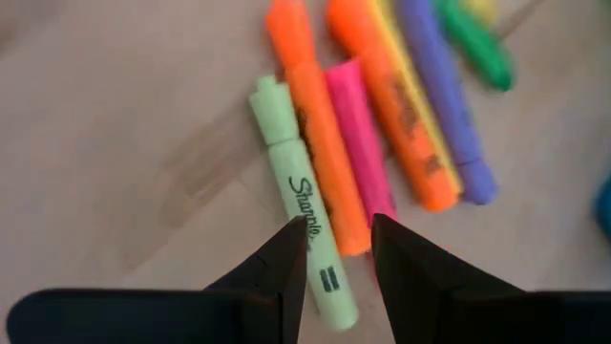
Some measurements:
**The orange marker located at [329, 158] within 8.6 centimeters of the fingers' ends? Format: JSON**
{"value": true}

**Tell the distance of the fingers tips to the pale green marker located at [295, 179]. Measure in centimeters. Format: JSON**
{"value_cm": 4.0}

